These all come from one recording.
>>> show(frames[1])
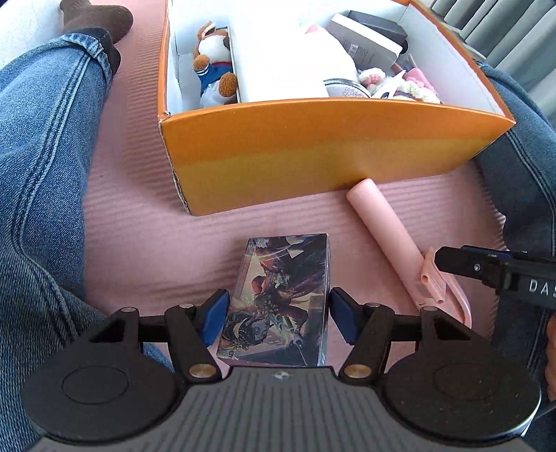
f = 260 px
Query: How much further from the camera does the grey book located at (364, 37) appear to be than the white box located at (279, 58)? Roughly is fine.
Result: 2 inches
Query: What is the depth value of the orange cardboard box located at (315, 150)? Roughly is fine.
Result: 6 inches
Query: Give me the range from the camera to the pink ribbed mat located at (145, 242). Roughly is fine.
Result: 7 inches
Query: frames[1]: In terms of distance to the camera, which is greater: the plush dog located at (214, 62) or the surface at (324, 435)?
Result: the plush dog located at (214, 62)
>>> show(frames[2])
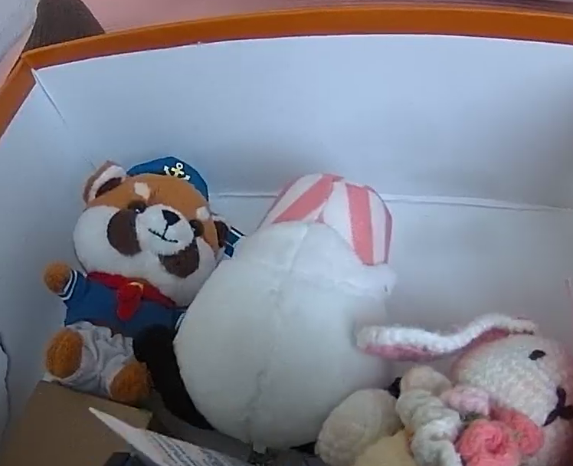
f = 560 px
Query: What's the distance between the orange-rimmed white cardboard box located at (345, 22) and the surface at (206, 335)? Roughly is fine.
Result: 5 inches
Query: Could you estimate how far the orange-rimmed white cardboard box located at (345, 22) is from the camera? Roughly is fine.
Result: 9 inches
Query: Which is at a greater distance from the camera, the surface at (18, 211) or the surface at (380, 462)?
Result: the surface at (18, 211)
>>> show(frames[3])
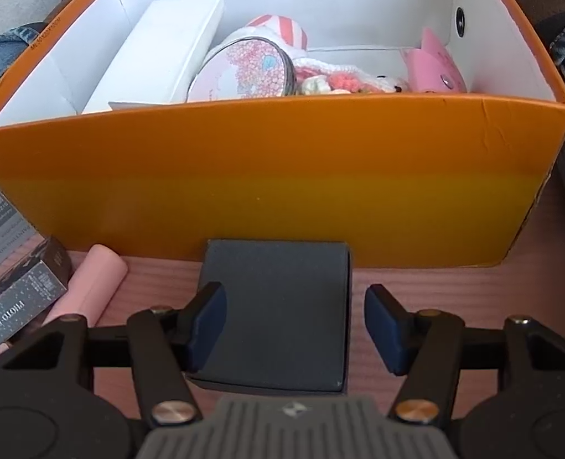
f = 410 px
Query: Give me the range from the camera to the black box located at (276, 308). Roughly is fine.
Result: 7 inches
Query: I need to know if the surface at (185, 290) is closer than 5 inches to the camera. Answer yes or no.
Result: no
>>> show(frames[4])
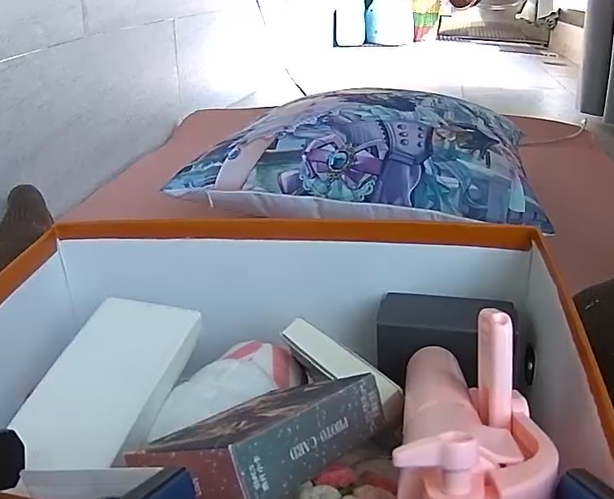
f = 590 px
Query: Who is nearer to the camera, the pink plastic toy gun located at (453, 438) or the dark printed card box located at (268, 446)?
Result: the pink plastic toy gun
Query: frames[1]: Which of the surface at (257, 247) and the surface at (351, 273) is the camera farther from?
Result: the surface at (351, 273)
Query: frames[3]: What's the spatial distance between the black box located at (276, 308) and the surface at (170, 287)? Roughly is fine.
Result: 3 inches
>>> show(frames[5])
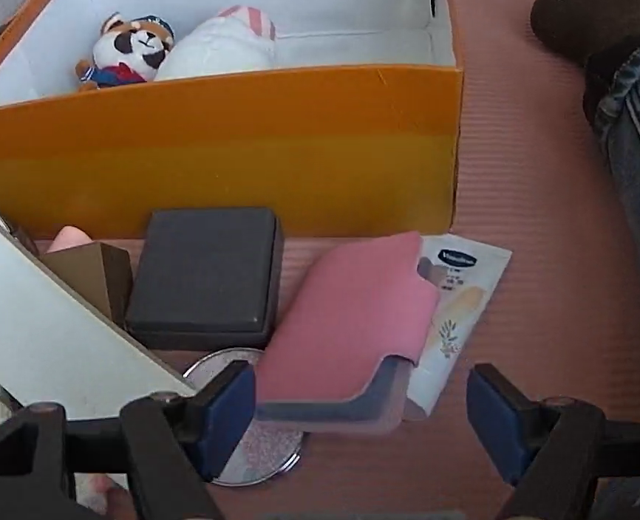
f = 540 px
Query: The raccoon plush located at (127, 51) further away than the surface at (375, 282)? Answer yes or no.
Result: yes
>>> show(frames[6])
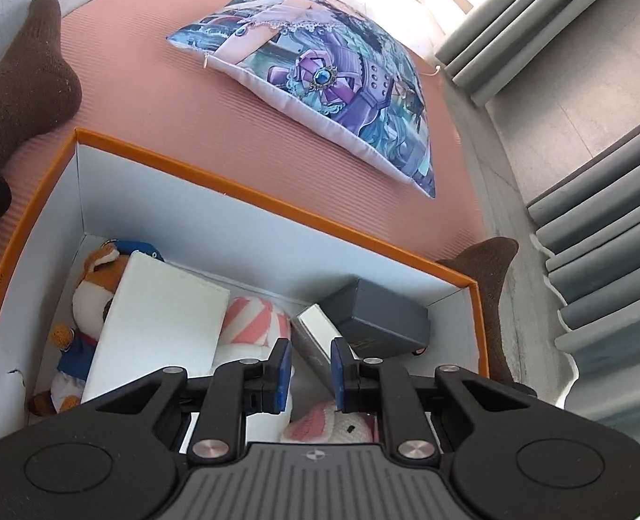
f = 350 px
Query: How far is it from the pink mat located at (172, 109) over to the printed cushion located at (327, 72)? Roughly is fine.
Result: 7 inches
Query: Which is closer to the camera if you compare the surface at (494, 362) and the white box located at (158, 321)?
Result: the white box located at (158, 321)
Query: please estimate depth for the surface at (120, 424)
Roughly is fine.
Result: 2 inches
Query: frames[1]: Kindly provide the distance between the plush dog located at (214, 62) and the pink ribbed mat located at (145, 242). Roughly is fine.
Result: 7 inches
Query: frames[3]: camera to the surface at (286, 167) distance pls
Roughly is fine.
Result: 6 inches
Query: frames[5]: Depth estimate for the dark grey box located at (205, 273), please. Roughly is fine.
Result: 11 inches
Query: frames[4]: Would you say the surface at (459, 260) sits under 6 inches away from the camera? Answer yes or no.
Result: no
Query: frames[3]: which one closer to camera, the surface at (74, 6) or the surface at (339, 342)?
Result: the surface at (339, 342)
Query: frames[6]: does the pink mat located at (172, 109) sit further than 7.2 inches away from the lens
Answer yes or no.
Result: yes
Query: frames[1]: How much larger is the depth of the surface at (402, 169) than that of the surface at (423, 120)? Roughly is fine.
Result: 3 inches
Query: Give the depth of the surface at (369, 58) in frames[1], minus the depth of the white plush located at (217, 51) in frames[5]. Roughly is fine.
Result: -4 inches
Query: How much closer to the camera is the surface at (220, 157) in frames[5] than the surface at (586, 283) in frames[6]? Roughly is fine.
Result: 12 inches
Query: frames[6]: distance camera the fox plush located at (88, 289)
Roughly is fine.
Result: 7 inches
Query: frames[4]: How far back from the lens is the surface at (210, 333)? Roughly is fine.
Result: 15 inches
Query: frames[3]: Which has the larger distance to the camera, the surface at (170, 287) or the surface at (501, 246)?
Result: the surface at (170, 287)
